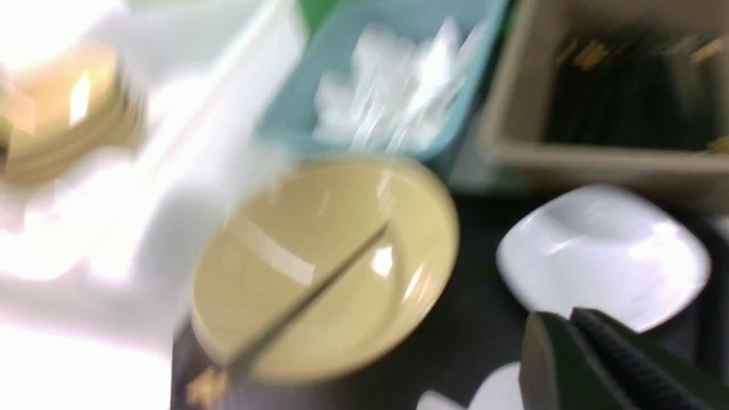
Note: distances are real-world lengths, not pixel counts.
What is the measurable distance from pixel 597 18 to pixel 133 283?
1.827 feet

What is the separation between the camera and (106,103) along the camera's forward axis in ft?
1.923

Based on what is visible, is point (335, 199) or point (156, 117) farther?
point (156, 117)

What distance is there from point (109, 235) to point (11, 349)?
0.258 metres

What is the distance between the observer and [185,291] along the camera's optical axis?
53.5 centimetres

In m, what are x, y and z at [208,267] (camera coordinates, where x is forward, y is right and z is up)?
(0.448, -0.144, -0.046)

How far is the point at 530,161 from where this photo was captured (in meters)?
0.405

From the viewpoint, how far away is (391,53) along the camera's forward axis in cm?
66.6

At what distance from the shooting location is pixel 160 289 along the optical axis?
1.662 ft

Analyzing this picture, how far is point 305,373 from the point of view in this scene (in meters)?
0.371

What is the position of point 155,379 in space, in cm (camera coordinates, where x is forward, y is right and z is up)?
(48.8, -20.6, -15.5)

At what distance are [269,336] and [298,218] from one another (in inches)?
4.63

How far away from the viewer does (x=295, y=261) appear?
0.492 m

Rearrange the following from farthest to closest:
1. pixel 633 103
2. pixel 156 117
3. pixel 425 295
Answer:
pixel 156 117
pixel 633 103
pixel 425 295

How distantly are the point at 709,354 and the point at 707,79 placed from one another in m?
0.305

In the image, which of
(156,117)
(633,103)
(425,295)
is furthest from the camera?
(156,117)

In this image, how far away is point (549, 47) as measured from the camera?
23.25 inches

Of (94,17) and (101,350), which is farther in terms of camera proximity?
(94,17)

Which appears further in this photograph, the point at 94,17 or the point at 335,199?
the point at 94,17

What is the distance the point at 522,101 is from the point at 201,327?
14.08 inches

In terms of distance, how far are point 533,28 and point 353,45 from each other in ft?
0.753

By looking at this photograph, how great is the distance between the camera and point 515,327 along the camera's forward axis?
16.24 inches

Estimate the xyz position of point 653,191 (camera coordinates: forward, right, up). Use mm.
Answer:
(408, 219, 18)
